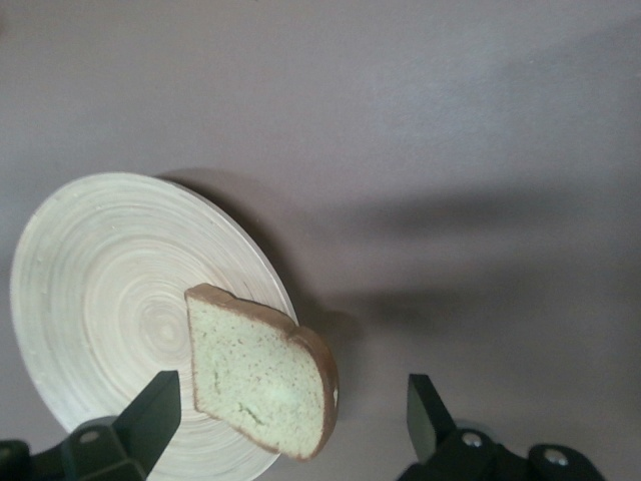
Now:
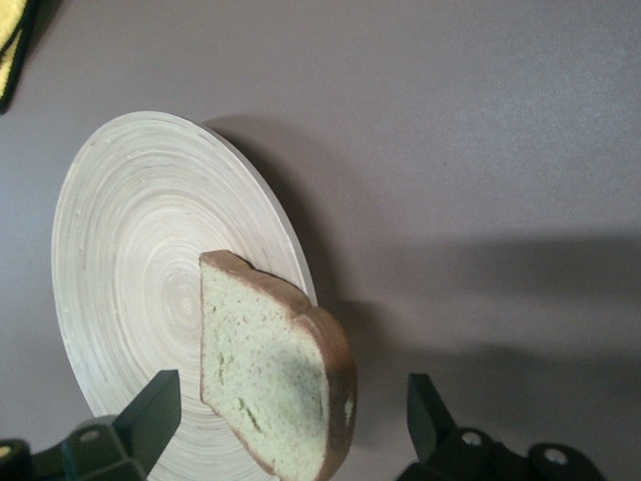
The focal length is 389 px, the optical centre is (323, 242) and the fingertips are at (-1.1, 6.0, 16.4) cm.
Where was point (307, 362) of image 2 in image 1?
[302, 368]
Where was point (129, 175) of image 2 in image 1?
[98, 224]
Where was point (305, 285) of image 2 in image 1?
[289, 309]
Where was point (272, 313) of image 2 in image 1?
[268, 335]
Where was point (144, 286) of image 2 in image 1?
[119, 319]
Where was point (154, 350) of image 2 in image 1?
[136, 374]
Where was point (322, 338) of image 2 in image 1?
[313, 350]
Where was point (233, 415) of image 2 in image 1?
[234, 416]
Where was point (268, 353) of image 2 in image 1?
[266, 365]
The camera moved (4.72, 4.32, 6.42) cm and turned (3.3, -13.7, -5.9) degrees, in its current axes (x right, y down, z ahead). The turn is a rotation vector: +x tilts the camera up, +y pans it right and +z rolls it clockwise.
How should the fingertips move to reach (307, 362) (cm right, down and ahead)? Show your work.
Same point in image 1: (302, 368)
Lens distortion: small
Corrected for the turn = (302, 368) rotated by (-3.3, 13.7, 5.9) degrees = (382, 397)
Parallax in x = 382 - 307 = 75 px
Pixels from centre = 382 - 323 = 59 px
Depth = (focal length * move right - pixels from centre * move ahead) / parallax = (389 * 4.72 - 59 * 6.42) / 75 = (1836.08 - 378.78) / 75 = 1457.3 / 75 = 19.4 cm
Right of the camera = (x - centre x) * depth / focal length = (307 - 323) * 19.4 / 389 = -0.8 cm
Down from the camera = (y - centre y) * depth / focal length = (362 - 242) * 19.4 / 389 = 6.0 cm
Offset = (right, down, depth) - fingertips = (-0.8, 6.0, 19.4) - (-1.1, 6.0, 16.4) = (0.3, 0.0, 3.0) cm
Would the fingertips close on that exact spot? no
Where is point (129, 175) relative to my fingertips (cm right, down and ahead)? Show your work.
Same point in image 1: (98, 224)
Lens distortion: small
Corrected for the turn = (98, 224) rotated by (-3.3, 13.7, 5.9) degrees = (211, 231)
Parallax in x = 211 - 129 = 82 px
Pixels from centre = 211 - 323 = -112 px
Depth = (focal length * move right - pixels from centre * move ahead) / parallax = (389 * 4.72 - (-112) * 6.42) / 82 = (1836.08 - (-719.04)) / 82 = 2555.12 / 82 = 31.2 cm
Right of the camera = (x - centre x) * depth / focal length = (129 - 323) * 31.2 / 389 = -15.6 cm
Down from the camera = (y - centre y) * depth / focal length = (175 - 242) * 31.2 / 389 = -5.4 cm
Offset = (right, down, depth) - fingertips = (-15.6, -5.4, 31.2) - (-1.1, 6.0, 16.4) = (-14.5, -11.4, 14.8) cm
Would the fingertips close on that exact spot? no
